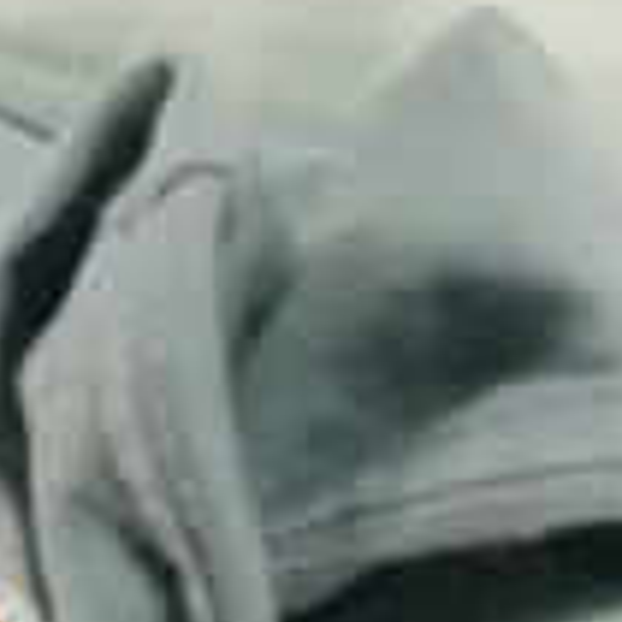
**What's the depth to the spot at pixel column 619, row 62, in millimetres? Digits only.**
385

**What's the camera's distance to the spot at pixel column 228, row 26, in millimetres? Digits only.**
416

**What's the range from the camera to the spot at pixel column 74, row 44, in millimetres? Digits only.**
430

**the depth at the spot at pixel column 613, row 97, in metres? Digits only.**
0.39

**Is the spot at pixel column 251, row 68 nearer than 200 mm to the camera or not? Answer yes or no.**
no

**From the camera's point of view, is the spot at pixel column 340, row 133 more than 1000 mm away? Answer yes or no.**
no

